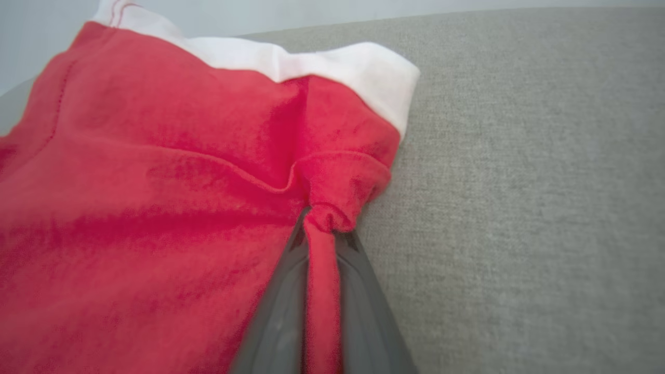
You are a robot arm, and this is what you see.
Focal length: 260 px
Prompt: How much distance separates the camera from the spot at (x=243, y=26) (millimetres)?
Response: 404

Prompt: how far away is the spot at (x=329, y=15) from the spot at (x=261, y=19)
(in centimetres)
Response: 11.0

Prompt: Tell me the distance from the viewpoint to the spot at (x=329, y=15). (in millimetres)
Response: 369

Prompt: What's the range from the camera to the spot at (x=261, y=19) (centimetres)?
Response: 39.2

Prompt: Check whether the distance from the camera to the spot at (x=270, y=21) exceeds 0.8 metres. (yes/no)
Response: No.

